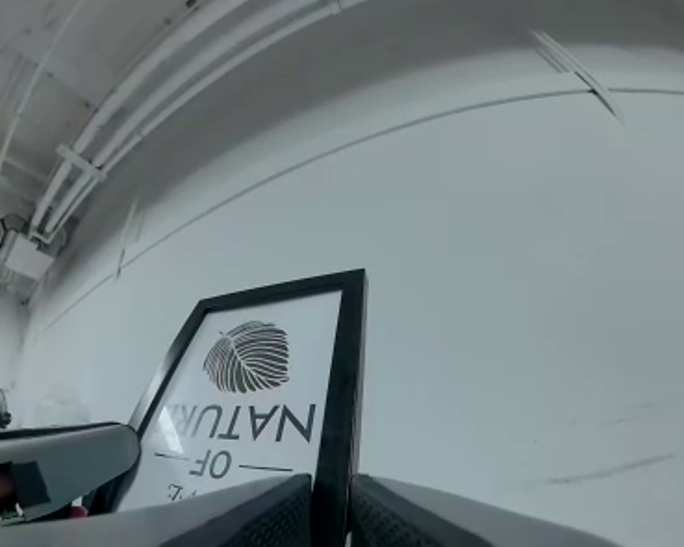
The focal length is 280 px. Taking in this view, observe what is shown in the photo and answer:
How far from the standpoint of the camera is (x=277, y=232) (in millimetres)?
1025

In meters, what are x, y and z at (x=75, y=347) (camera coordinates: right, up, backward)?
(-2.096, -0.465, -1.608)

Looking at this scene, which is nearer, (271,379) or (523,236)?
(271,379)

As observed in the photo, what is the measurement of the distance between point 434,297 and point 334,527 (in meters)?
0.641

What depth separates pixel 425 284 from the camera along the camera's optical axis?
703mm

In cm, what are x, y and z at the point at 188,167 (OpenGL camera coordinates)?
(-100.2, 74.3, -173.0)

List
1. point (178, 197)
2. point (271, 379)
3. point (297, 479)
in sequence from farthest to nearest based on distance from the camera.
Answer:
point (178, 197)
point (271, 379)
point (297, 479)

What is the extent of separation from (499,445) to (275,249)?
0.888m

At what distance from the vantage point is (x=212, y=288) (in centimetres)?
105.7

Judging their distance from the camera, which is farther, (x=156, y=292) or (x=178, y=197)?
(x=178, y=197)

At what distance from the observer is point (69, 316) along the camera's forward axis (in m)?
1.947

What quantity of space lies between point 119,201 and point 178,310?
2.061 metres

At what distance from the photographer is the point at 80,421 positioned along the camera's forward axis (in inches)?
42.79

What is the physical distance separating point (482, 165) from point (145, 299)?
5.220 feet

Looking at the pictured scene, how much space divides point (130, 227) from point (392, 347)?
2124mm

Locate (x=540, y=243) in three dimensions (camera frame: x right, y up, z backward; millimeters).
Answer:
(490, 93, -632)

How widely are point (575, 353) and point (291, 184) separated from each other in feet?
3.517

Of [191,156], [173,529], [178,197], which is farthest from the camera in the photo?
[191,156]

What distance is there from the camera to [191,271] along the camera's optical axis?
1.176 metres

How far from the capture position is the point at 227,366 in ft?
0.500

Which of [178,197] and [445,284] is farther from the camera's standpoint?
[178,197]

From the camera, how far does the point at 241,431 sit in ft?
0.395

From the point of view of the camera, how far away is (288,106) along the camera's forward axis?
1493 millimetres
